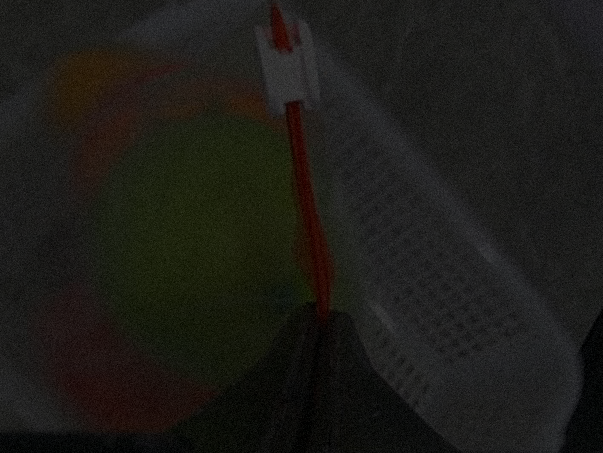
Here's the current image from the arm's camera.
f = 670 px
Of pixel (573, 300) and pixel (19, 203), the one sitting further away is pixel (573, 300).
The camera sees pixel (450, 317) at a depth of 502 millimeters.
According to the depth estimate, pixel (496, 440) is 415 millimeters from the camera.
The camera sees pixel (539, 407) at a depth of 418 millimeters.
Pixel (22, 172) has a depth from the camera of 352 millimeters.
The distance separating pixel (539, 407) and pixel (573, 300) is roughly 219 millimeters.
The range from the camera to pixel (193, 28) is 384 millimeters.
